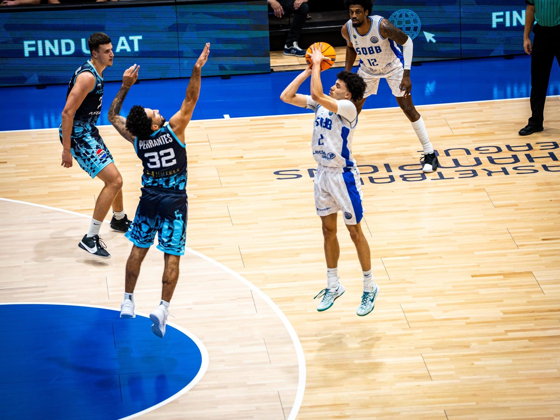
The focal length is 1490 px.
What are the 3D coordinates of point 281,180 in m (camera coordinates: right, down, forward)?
(0.01, -0.33, 16.67)

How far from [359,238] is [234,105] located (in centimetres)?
1074

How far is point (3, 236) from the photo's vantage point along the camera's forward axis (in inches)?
582

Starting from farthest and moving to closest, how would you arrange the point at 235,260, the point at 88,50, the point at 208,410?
the point at 88,50 → the point at 235,260 → the point at 208,410

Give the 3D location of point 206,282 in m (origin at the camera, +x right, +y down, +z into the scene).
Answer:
(-0.64, 0.63, 12.96)

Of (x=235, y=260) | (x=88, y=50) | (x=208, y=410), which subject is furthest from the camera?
(x=88, y=50)

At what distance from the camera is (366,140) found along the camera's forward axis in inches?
739

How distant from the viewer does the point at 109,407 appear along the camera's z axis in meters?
9.96

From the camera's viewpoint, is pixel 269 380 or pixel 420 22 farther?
pixel 420 22

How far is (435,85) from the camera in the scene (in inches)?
891

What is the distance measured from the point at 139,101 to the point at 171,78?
7.64 ft

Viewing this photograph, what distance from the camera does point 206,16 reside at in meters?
23.6

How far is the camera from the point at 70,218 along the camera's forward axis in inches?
608

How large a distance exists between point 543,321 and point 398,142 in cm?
744

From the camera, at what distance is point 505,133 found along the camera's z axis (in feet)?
61.6

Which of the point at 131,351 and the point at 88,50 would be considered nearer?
the point at 131,351

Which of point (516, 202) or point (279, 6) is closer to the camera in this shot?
point (516, 202)

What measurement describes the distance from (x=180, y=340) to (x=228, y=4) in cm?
1295

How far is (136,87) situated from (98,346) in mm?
12342

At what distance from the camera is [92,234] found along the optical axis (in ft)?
45.5

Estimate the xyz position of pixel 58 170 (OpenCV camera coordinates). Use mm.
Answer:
(-2622, -466, 17691)

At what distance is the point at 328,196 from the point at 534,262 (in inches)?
109

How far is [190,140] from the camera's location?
19.1m
